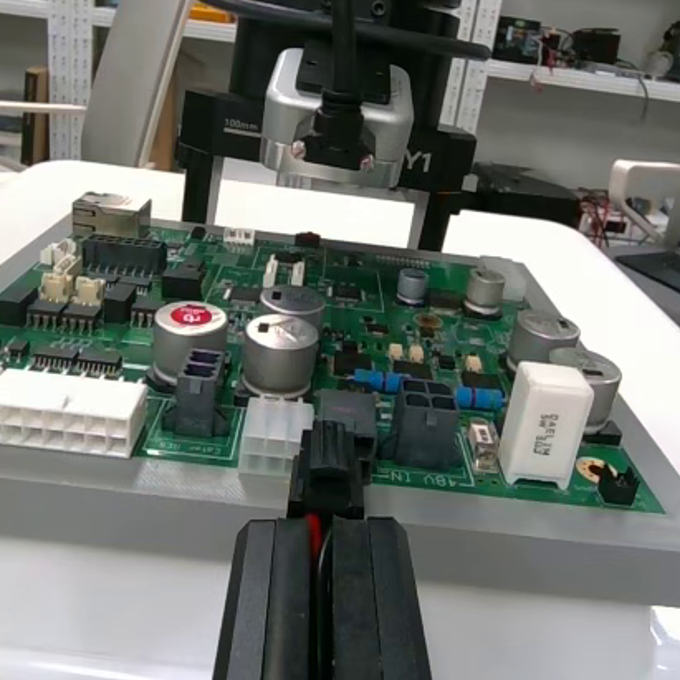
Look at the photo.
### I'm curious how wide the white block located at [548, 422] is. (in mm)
17 millimeters

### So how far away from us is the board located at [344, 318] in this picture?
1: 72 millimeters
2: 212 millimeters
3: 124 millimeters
2

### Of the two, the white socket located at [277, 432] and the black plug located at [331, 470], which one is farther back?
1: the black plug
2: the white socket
2

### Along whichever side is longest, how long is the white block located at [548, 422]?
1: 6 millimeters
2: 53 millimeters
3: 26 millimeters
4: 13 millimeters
3

